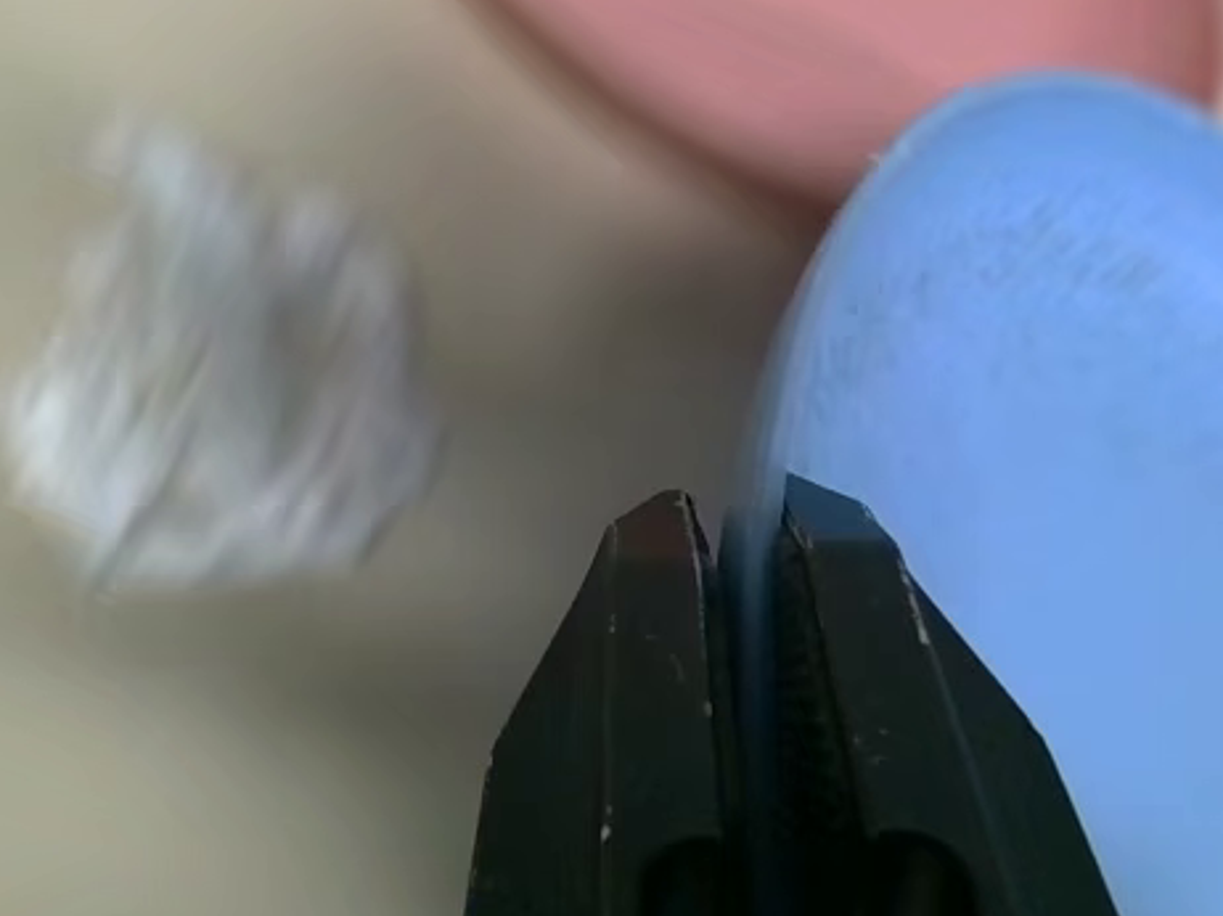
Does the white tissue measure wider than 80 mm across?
No.

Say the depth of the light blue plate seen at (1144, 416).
161 mm.

